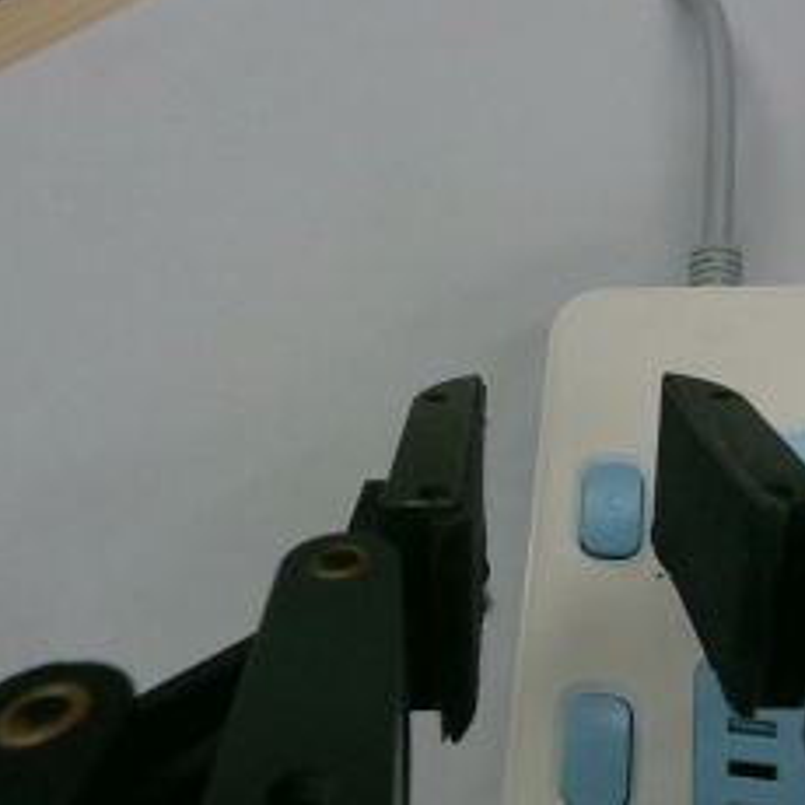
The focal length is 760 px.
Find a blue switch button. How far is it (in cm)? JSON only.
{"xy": [596, 712], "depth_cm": 12.9}
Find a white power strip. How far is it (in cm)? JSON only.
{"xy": [796, 344], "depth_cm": 15.2}
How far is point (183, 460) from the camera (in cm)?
20.5
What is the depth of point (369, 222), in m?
0.23
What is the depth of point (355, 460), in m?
0.19
